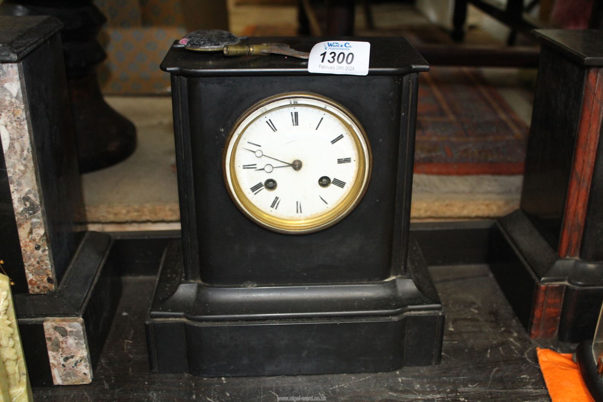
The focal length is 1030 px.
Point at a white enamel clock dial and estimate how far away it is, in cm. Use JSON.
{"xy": [297, 163], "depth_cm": 81.3}
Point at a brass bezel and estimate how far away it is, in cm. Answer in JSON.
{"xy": [309, 221], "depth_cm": 83.6}
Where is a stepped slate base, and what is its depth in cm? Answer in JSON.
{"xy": [293, 325], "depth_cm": 85.3}
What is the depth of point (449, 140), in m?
1.223
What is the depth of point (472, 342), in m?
0.918
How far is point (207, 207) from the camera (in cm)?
83.6
